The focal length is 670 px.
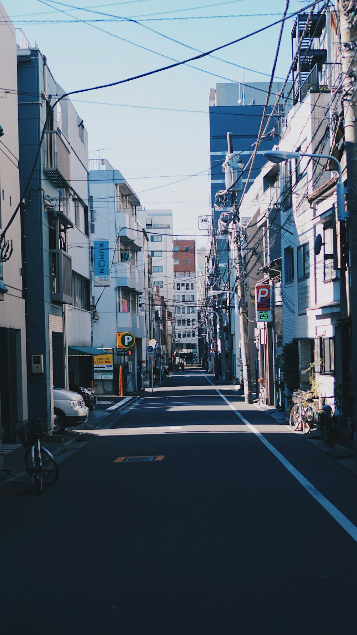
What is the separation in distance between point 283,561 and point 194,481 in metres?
5.15

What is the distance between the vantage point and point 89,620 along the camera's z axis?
5.45 metres

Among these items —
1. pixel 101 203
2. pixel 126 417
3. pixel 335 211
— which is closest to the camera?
pixel 335 211

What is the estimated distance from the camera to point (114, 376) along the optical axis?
4622 centimetres

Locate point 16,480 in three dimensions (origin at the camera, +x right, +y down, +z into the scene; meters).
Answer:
(-3.12, 3.16, 13.03)

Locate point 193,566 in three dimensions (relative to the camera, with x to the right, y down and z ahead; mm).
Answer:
(150, 2530, 6844)

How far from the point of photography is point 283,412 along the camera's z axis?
27797 mm

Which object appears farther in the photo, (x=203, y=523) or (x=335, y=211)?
(x=335, y=211)

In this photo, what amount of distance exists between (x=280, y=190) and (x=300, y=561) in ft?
84.8

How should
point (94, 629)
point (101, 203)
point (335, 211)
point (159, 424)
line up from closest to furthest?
point (94, 629) < point (335, 211) < point (159, 424) < point (101, 203)

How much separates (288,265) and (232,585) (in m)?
22.8

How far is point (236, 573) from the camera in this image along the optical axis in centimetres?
657

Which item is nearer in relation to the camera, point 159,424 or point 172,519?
point 172,519

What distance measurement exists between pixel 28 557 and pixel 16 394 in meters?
11.7

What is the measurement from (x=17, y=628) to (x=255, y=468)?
845cm

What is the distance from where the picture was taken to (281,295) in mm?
29500

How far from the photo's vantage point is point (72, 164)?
3067 centimetres

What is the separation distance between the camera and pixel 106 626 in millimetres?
5289

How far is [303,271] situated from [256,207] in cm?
2227

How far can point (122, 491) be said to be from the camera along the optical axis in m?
11.3

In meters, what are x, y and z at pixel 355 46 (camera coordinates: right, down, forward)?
(3.70, -5.67, 14.12)

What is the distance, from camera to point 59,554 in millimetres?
7527

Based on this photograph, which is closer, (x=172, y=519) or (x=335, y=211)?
(x=172, y=519)
